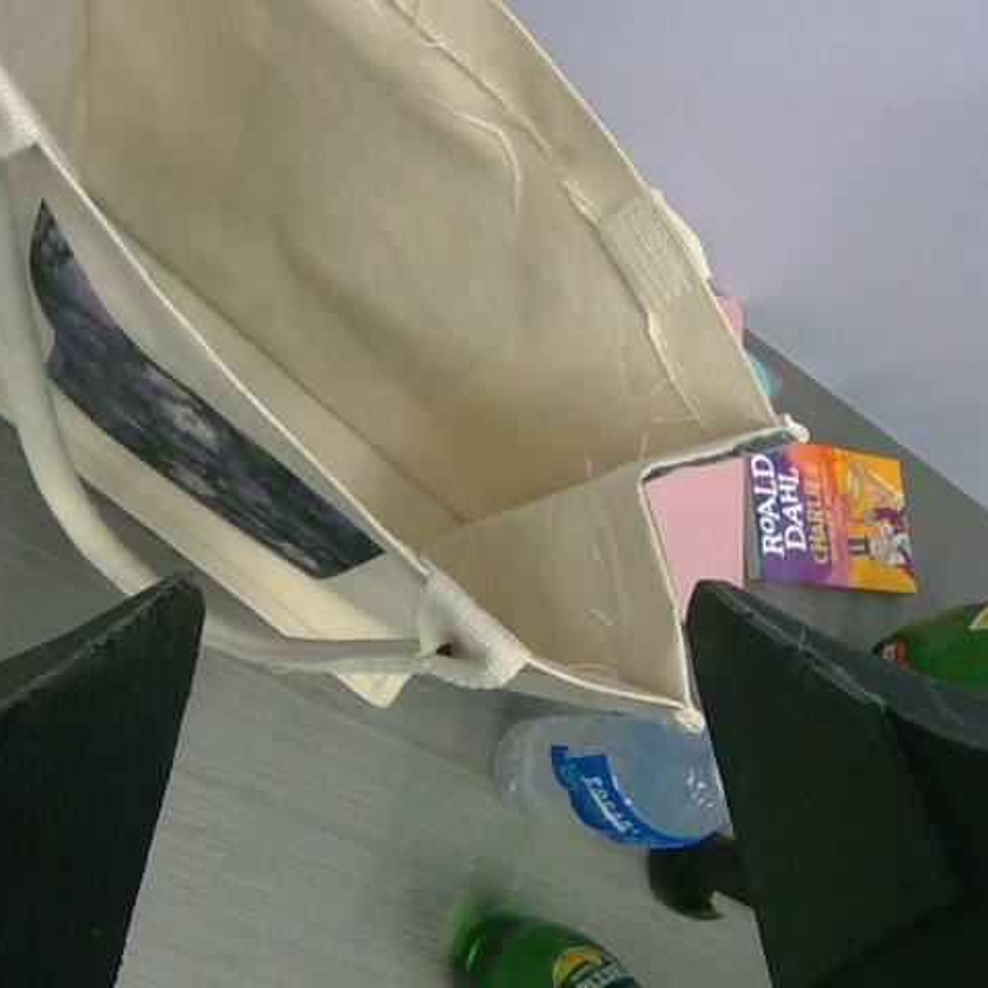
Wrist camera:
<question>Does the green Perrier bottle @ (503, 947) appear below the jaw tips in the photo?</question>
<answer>yes</answer>
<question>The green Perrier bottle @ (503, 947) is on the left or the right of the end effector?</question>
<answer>right</answer>
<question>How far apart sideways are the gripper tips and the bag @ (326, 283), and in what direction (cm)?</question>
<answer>left 7.4cm</answer>
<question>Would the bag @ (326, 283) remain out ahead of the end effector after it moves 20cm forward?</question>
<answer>yes</answer>
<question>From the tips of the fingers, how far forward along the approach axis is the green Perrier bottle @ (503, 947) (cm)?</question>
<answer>1.0cm</answer>
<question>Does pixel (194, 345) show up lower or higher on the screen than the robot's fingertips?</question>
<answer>higher</answer>
